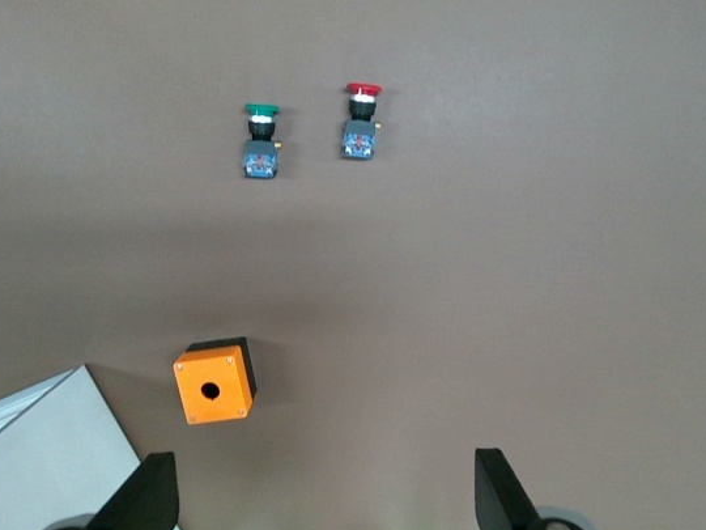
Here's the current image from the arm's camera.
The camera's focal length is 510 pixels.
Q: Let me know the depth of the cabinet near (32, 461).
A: It's 49.6 centimeters away.
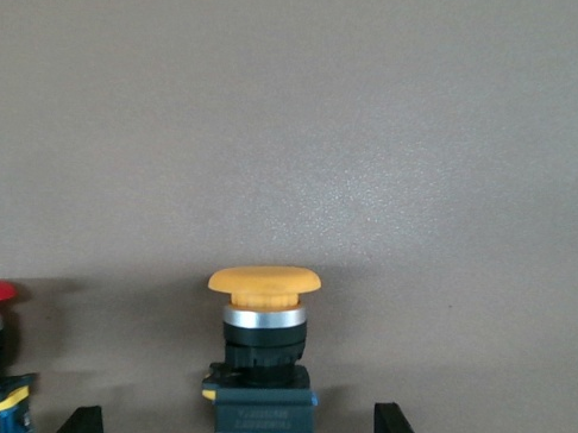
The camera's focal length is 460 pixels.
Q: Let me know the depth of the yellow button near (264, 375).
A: It's 15.9 centimeters away.
